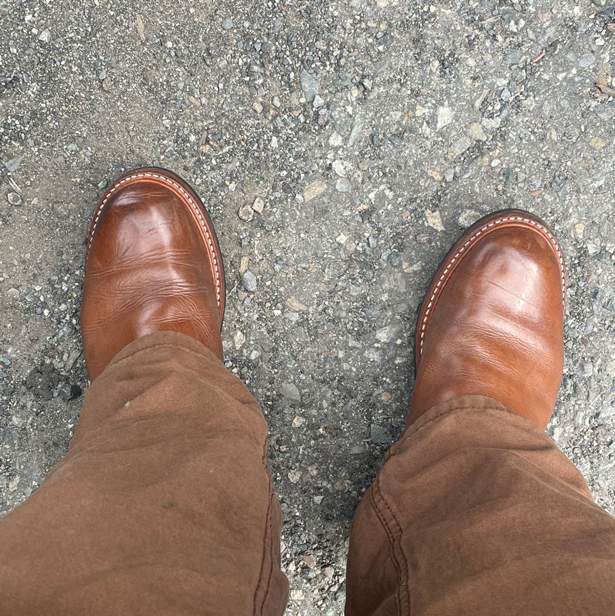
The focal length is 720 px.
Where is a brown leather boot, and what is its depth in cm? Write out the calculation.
Pixel: (495, 318)
Opposite edges: (476, 392), (523, 211)
Size in the image = √((523 − 476)² + (392 − 211)²) = 187 px
Actual size ≈ 14.0 cm
Depth = focal length × actual size / size in the image = 720 × 14.0 / 187 = 53.9 cm
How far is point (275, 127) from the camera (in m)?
0.55
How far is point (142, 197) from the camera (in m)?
0.54
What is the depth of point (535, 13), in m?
0.54
